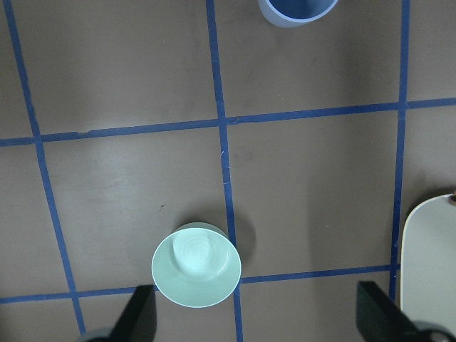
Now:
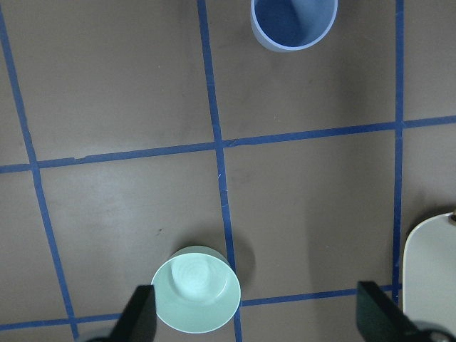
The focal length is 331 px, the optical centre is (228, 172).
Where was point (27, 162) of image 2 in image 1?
[30, 135]
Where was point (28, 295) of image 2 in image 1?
[31, 269]
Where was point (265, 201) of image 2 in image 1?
[267, 180]
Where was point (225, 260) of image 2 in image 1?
[226, 237]
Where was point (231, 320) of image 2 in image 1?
[231, 297]
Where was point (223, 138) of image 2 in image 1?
[226, 115]
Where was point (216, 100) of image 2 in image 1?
[221, 76]
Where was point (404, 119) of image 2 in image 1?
[407, 100]
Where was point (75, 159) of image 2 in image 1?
[79, 133]
